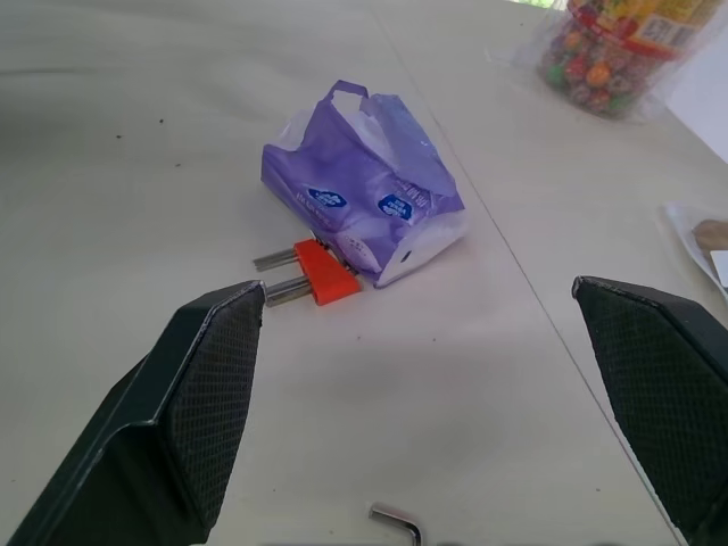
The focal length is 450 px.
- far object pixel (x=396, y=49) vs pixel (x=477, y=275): pixel (x=396, y=49)
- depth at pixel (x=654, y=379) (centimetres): 7.4
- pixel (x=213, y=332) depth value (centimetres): 7.2
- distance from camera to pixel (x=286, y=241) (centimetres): 30.3
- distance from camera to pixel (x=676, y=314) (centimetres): 7.2
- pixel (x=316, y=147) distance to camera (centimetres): 31.0
